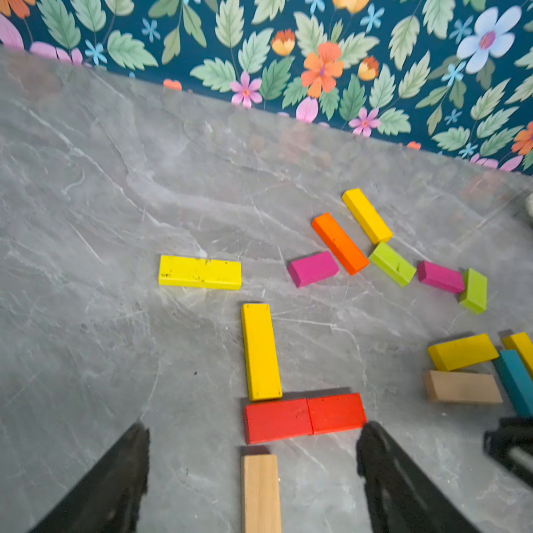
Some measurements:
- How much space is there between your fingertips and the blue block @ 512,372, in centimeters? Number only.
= 41.6
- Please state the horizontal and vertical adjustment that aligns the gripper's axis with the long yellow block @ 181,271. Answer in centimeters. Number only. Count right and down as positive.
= -8.5, 6.0
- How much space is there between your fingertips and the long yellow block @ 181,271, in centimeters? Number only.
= 24.6
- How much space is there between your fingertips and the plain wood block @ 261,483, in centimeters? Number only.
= 18.5
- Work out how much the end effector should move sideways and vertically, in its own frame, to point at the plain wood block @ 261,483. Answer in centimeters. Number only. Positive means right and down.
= 0.1, 16.7
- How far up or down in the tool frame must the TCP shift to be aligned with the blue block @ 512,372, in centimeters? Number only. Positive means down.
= 18.4
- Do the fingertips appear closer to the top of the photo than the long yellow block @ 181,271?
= no
